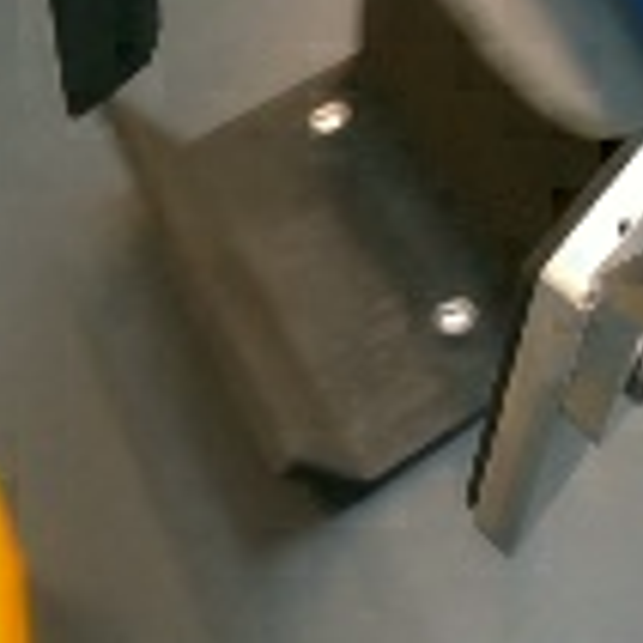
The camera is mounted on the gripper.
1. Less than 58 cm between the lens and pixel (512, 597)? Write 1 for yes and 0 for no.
1
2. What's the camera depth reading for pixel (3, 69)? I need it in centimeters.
About 36.2 cm
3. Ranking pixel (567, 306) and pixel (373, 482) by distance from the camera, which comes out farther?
Pixel (373, 482)
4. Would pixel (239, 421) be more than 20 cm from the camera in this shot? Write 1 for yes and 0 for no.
1
